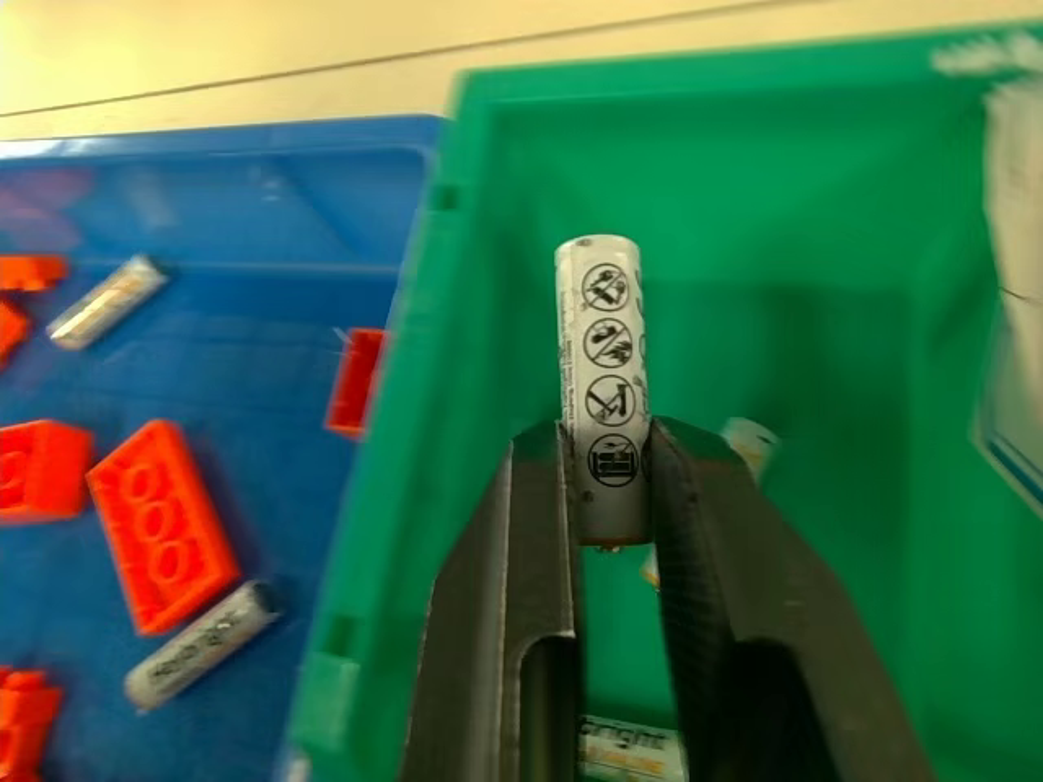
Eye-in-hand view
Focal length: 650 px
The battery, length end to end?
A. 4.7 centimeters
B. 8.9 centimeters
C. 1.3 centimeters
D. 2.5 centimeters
A
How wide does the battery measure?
1.2 centimeters
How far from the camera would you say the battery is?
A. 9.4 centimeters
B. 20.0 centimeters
A
